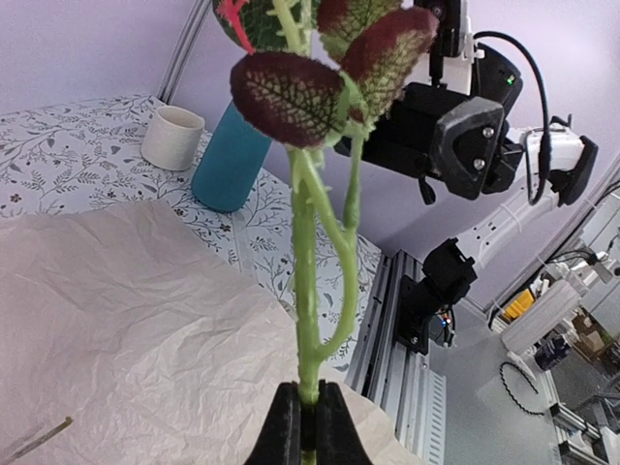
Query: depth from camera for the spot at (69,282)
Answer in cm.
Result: about 28.0cm
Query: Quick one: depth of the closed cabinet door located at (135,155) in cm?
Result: I can't spot any closed cabinet door.
